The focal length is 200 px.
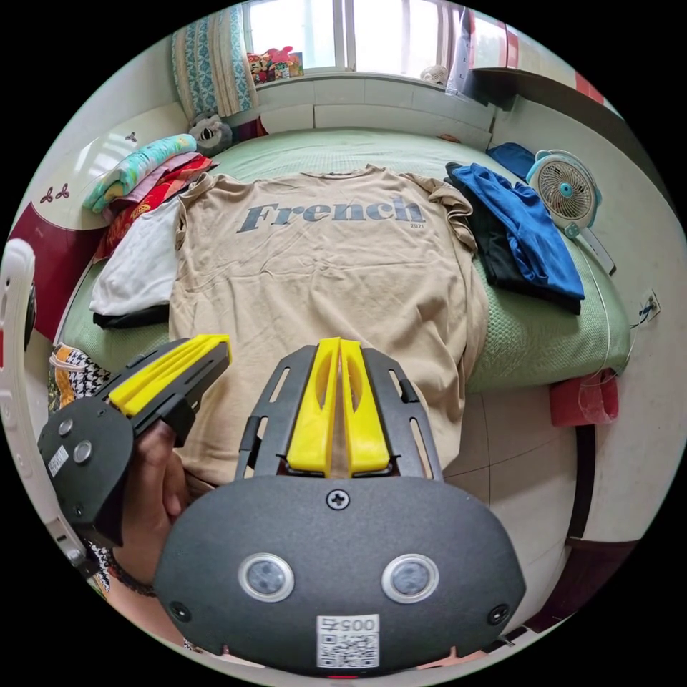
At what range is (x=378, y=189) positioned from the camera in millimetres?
368

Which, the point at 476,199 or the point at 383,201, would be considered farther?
the point at 383,201

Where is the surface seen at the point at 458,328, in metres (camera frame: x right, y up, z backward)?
(0.146, 0.023, -0.235)

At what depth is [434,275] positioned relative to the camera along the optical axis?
25.6cm

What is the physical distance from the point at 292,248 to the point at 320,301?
0.412 feet

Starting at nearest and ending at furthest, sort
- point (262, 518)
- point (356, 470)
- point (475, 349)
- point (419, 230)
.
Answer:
1. point (262, 518)
2. point (356, 470)
3. point (475, 349)
4. point (419, 230)

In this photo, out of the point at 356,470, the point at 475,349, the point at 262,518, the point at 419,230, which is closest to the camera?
the point at 262,518

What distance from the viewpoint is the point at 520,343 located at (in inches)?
9.18

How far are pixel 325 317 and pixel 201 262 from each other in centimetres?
26.9

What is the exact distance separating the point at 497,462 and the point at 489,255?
2.419ft

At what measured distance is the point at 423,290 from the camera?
24.5 cm

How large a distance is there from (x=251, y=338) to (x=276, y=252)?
154mm

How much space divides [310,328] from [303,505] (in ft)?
0.678

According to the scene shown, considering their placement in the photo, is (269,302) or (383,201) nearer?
(269,302)

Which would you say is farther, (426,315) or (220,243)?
(220,243)

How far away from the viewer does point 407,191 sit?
359 mm

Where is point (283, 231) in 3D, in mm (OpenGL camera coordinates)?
(-112, 206, -315)

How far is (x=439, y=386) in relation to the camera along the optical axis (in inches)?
8.32

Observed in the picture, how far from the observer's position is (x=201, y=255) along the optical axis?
0.287 m

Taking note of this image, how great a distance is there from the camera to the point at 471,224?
0.917ft

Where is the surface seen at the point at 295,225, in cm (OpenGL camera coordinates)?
(-9.4, 22.3, -32.1)

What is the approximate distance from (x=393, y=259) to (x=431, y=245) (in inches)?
3.26

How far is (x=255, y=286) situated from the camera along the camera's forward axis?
26.8 cm
